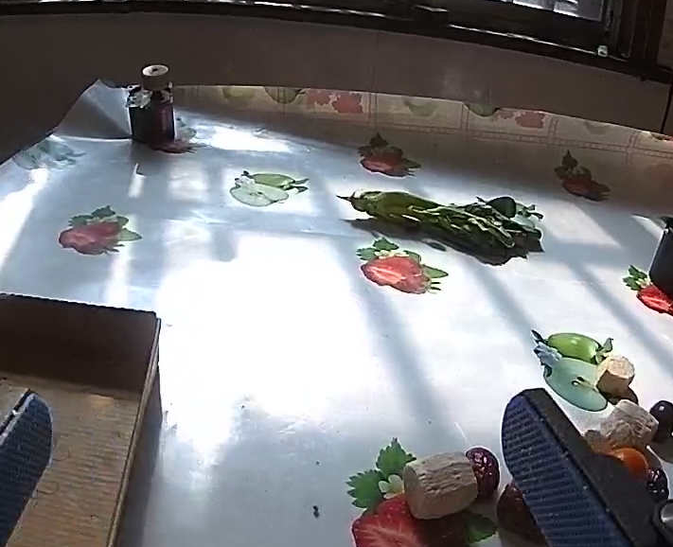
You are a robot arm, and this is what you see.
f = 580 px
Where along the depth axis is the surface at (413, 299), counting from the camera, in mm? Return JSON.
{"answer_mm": 453}
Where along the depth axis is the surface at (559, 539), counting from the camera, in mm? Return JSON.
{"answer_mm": 88}
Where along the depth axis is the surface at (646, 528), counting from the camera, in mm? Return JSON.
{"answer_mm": 71}
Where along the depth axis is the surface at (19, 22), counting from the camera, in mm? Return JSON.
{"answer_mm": 1224}
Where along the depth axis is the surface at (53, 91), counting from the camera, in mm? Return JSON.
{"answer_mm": 1319}
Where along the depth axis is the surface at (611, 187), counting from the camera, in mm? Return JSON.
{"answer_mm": 720}
